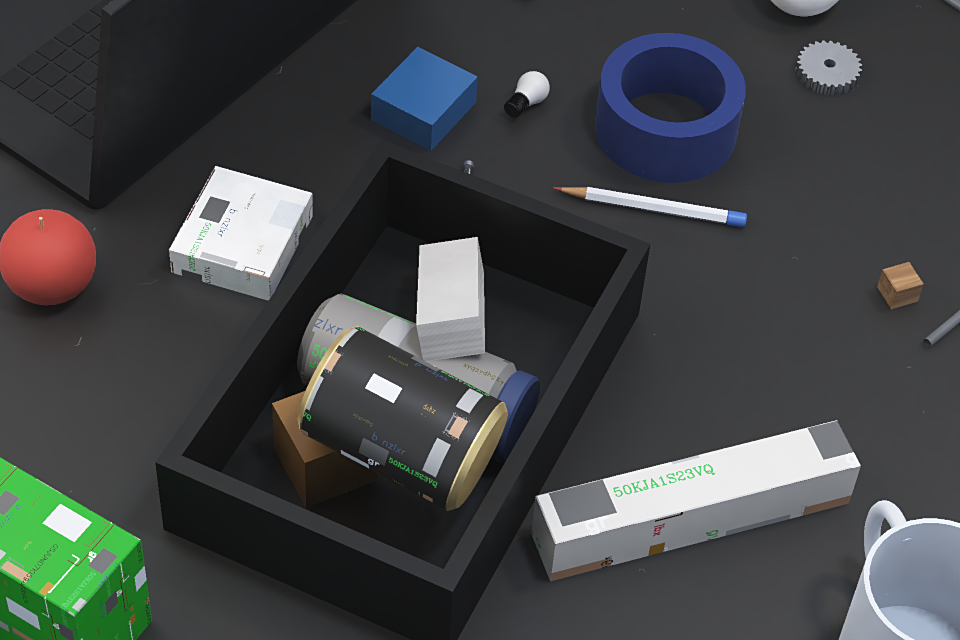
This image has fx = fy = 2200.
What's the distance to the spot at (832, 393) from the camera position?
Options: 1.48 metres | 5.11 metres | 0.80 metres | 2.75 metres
1.48 metres

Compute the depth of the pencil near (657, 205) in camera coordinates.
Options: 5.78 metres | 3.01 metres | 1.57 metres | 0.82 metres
1.57 metres

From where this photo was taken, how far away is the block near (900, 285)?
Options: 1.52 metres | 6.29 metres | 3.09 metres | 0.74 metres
1.52 metres

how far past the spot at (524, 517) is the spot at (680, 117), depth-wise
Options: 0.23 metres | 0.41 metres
0.23 metres

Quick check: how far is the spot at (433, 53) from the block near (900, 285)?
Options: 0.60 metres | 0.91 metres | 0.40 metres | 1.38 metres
0.40 metres

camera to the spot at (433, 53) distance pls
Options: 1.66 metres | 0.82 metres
1.66 metres

